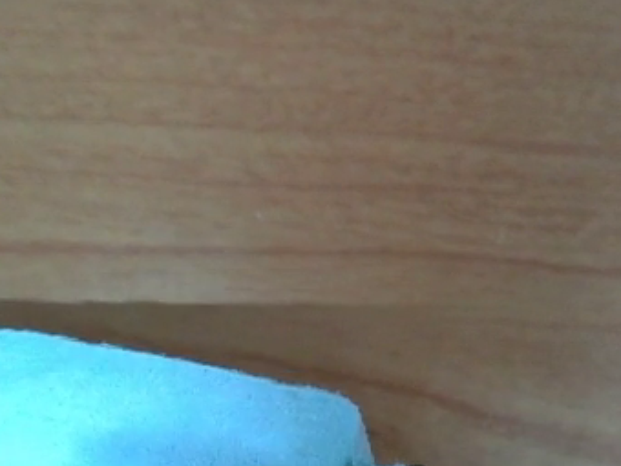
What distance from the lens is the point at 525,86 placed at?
91mm

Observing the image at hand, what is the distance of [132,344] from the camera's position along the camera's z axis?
104mm

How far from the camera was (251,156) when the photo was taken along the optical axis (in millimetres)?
97

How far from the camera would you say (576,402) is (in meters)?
0.098

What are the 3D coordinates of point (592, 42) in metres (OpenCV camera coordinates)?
(0.036, -0.024, 0.089)

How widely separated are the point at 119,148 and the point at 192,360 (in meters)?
0.031

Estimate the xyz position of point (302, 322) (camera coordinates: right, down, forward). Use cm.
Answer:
(-0.1, 1.3, 10.1)

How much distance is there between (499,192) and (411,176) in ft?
0.039

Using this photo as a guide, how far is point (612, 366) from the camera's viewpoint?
3.80 inches

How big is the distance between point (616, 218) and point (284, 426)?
55mm

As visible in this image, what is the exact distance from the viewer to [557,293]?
95mm

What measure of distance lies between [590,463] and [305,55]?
0.070 meters

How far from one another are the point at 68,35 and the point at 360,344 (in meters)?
0.057

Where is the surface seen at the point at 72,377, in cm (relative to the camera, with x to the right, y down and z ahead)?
(-3.5, 2.1, 10.8)

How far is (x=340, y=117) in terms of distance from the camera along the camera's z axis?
9.4 centimetres

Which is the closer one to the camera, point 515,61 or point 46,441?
point 515,61

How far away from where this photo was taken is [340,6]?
92 mm

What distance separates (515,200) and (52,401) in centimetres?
7.4

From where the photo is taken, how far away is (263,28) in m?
0.093
